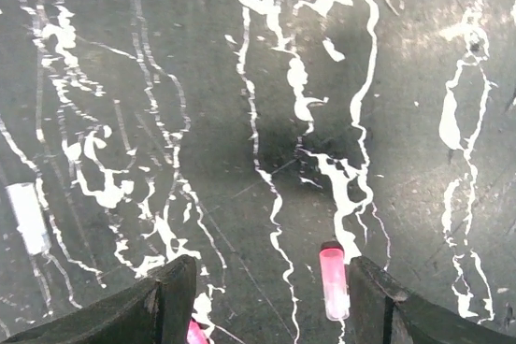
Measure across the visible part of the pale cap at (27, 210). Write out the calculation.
Actual span ≈ 4.3 cm
Edges: (19, 183), (40, 253)
Span in pixels = √((40 - 19)² + (253 - 183)²) = 73 px
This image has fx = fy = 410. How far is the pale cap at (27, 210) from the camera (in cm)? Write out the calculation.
Distance from the camera = focal length × actual span / span in pixels = 410 × 4.3 / 73 = 24.2 cm
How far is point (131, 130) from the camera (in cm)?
21.0
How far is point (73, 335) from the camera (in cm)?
7.6
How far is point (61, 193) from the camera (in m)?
0.228
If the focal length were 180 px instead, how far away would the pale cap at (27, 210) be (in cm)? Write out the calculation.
Distance from the camera = focal length × actual span / span in pixels = 180 × 4.3 / 73 = 10.6 cm
